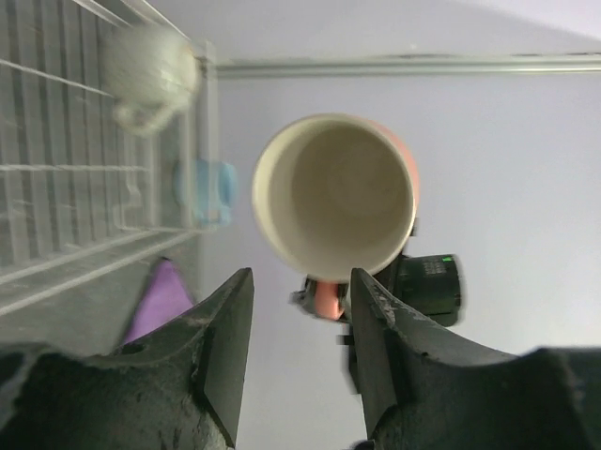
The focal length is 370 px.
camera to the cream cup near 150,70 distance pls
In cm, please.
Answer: That's 38.9 centimetres.
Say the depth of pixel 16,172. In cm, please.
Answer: It's about 35.4 centimetres away.
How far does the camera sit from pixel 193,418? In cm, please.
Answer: The camera is 6.8 centimetres from pixel 193,418.
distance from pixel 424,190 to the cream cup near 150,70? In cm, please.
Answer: Roughly 60.7 centimetres in a straight line.
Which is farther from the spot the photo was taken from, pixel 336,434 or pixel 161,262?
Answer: Pixel 336,434 is more distant.
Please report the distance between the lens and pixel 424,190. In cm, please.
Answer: 81.0 centimetres from the camera.
